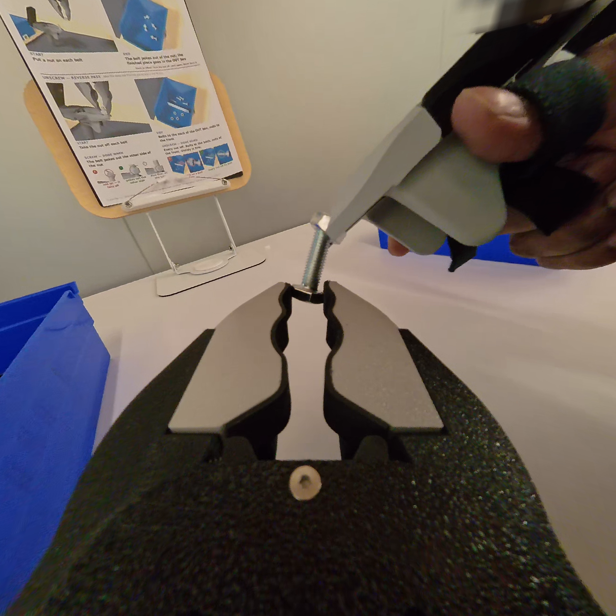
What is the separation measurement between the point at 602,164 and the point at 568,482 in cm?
16.0

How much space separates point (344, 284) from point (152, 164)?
444mm

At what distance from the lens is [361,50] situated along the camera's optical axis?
2.320 ft

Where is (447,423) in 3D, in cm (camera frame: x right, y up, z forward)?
(3.5, -2.9, 6.5)

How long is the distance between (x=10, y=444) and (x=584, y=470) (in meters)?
0.31

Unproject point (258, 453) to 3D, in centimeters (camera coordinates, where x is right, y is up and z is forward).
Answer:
(-3.5, -10.3, 18.3)

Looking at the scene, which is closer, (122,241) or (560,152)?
(560,152)

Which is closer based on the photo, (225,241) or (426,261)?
(426,261)

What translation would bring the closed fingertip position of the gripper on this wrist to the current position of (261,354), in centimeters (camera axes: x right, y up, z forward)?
(-1.5, -2.5, -5.9)

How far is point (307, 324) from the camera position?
0.32 meters

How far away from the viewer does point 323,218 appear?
120 mm

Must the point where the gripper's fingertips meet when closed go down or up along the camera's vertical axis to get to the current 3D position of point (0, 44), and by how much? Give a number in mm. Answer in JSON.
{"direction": "up", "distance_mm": 410}

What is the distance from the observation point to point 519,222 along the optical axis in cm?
12.0

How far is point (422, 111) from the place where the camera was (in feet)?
0.29

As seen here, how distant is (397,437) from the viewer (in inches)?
2.46

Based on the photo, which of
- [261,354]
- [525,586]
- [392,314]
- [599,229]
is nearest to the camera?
[525,586]

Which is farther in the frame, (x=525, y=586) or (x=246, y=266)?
(x=246, y=266)

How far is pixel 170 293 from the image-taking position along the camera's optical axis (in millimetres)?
478

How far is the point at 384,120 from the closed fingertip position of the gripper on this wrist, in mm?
924

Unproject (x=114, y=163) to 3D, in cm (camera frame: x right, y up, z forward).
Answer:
(-35.5, 26.5, 47.5)

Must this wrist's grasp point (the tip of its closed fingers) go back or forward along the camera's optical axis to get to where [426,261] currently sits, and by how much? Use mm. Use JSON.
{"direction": "forward", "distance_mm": 268}

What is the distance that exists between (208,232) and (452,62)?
3.304ft

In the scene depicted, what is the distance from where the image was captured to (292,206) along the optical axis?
756 millimetres

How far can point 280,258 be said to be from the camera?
1.795 feet

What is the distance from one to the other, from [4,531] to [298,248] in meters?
0.54

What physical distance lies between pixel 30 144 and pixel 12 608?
70.1 centimetres

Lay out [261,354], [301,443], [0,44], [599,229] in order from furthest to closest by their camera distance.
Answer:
1. [0,44]
2. [301,443]
3. [599,229]
4. [261,354]
